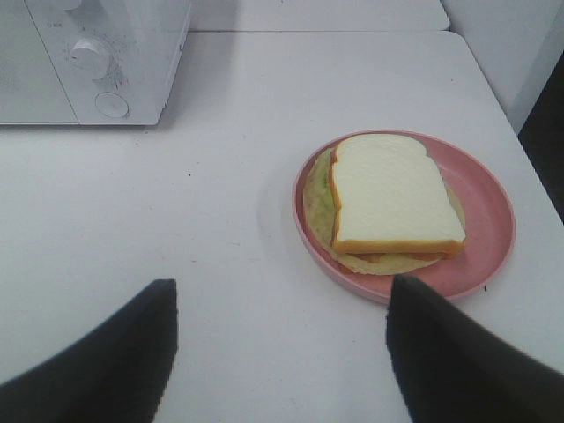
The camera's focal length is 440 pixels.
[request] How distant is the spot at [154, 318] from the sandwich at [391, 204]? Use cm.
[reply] Measured in 3D, the distance from the sandwich at [391, 204] to the spot at [154, 318] is 32 centimetres.
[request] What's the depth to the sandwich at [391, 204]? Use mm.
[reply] Looking through the camera, the sandwich at [391, 204] is about 395 millimetres away.
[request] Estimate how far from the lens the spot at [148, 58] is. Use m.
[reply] The camera is separated from the spot at [148, 58] by 0.47 metres.
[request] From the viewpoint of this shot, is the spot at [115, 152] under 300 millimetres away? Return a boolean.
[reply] false
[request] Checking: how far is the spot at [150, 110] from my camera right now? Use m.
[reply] Seen from the camera, the spot at [150, 110] lies at a depth of 0.50 metres.
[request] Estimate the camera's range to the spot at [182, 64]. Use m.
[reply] The estimated depth of the spot at [182, 64] from the camera is 0.64 metres.
